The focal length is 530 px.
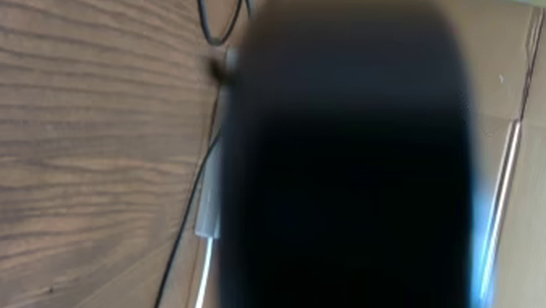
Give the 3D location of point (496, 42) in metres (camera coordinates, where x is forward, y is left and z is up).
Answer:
(0.927, -0.414, 0.207)

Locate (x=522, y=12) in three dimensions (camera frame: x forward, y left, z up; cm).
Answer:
(91.7, -46.1, 26.4)

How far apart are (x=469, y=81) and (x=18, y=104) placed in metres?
0.846

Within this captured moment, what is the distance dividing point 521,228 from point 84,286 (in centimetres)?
82.4

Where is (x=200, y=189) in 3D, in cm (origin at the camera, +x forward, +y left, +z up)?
(56.2, 7.3, -3.7)

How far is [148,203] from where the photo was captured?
42.6cm

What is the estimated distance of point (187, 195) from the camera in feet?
1.714

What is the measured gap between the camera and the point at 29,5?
0.242 meters

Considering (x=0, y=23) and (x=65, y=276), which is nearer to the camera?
(x=0, y=23)

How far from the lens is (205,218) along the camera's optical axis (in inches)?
23.02

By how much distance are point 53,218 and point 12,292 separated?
42mm

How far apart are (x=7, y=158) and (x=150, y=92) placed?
0.151 m

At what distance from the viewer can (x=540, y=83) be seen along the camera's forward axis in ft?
2.996

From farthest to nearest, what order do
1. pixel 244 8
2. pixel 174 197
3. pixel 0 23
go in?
pixel 244 8 → pixel 174 197 → pixel 0 23

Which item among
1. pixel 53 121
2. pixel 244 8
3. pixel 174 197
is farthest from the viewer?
pixel 244 8

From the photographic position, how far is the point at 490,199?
935mm

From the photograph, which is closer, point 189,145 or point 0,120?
point 0,120

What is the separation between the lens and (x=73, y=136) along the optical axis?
29.7 centimetres

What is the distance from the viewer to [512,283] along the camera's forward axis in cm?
93.0

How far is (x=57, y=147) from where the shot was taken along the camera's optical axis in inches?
11.17

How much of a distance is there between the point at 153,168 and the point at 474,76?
2.326 feet

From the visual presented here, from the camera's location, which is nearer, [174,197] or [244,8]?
[174,197]

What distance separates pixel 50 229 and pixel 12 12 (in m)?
0.116
